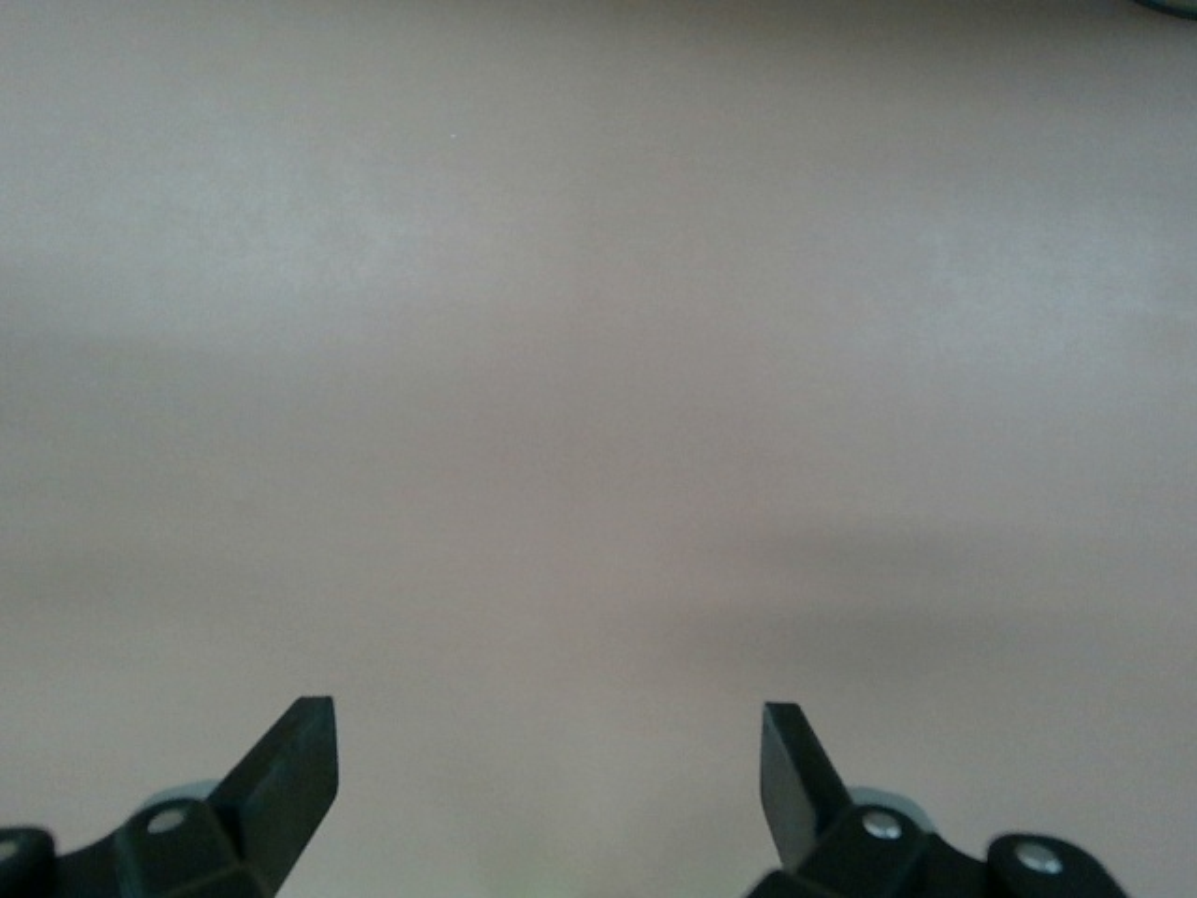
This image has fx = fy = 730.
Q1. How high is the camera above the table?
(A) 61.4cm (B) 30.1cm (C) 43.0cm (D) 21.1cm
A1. (A) 61.4cm

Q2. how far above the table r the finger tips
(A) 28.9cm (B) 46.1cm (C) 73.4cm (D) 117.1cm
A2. (B) 46.1cm

